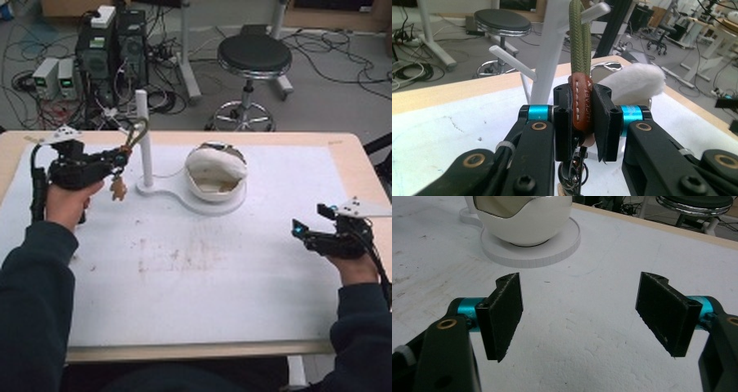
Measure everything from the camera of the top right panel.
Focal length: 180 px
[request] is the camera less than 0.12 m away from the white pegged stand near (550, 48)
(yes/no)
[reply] no
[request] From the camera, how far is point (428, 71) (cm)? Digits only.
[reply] 124.9
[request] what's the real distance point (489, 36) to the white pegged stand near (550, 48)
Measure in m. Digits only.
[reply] 1.987
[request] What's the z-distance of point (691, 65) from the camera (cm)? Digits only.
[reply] 307.6
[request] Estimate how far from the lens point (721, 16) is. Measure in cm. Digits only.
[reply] 197.4
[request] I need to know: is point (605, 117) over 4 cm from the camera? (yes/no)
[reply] yes
